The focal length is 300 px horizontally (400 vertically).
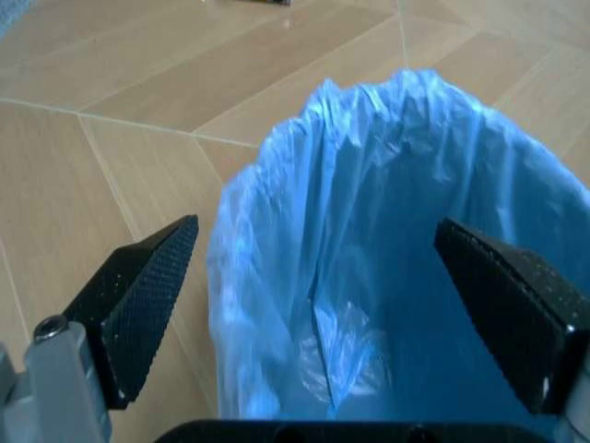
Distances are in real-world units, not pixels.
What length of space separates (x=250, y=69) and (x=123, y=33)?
0.254 metres

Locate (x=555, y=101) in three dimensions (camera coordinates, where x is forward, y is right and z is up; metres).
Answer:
(0.627, 0.556, 0.193)

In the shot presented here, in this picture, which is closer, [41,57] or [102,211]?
[102,211]

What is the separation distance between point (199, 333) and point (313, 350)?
5.59 inches

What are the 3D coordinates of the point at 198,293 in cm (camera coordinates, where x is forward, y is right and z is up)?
(39.0, -12.3, -6.9)

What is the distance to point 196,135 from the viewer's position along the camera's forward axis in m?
0.492

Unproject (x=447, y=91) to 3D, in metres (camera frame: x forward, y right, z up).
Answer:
(0.208, 0.109, 0.069)

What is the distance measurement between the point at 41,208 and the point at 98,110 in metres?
0.152

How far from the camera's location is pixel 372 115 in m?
0.211

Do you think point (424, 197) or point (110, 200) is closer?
point (424, 197)

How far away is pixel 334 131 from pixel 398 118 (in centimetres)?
4.9

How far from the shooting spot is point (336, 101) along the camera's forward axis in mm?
205

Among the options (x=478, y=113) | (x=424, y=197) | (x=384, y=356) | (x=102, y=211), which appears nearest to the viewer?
(x=478, y=113)

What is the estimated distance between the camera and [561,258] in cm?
19.7

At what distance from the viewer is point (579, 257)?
19.0 centimetres

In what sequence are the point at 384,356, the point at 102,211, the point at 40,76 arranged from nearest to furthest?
the point at 384,356
the point at 102,211
the point at 40,76

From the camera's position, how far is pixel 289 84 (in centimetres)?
56.6

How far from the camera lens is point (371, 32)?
65.9 centimetres

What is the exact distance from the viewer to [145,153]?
466 mm

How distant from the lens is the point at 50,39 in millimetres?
547

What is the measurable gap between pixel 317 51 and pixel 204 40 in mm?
228

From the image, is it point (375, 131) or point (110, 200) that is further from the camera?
point (110, 200)

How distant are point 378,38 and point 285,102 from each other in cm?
27.0
